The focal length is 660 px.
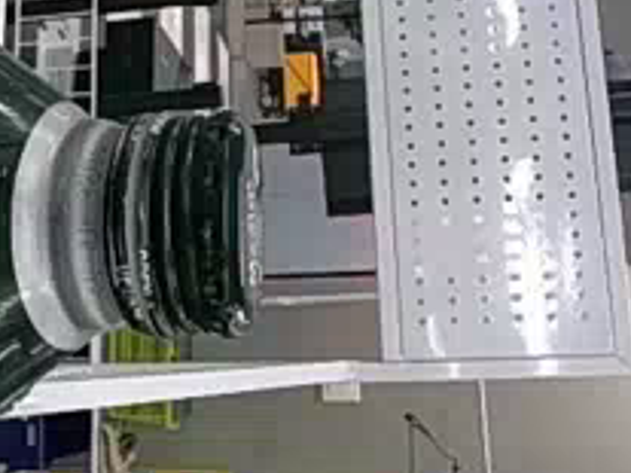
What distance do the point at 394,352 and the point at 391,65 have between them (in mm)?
238

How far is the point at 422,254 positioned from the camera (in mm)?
540

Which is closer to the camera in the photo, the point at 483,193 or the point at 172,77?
the point at 483,193

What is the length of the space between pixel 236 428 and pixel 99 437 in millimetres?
488

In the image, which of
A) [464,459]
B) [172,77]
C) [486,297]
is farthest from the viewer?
[172,77]

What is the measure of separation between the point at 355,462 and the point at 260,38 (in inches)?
243.99

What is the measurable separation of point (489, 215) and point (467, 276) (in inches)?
2.07

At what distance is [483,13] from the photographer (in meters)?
0.571

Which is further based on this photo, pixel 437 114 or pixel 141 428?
pixel 141 428

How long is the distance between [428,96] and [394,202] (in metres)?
0.095

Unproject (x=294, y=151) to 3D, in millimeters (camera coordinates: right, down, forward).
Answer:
(-52, -193, 1500)

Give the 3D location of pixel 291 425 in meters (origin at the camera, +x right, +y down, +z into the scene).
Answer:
(-0.083, 0.602, 2.123)

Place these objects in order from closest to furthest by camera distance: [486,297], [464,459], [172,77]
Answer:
[486,297]
[464,459]
[172,77]

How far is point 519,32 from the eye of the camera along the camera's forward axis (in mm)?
569

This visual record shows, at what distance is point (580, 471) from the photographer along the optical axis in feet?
6.793

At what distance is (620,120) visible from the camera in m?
1.482

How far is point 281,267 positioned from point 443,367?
1.755m

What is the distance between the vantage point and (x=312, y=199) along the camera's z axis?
230.4 centimetres

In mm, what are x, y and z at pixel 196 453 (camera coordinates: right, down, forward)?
(-391, 704, 2136)

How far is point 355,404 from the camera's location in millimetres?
2118

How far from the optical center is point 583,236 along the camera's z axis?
0.542m

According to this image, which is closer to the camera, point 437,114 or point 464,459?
point 437,114

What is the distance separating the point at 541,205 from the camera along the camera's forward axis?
54.6cm
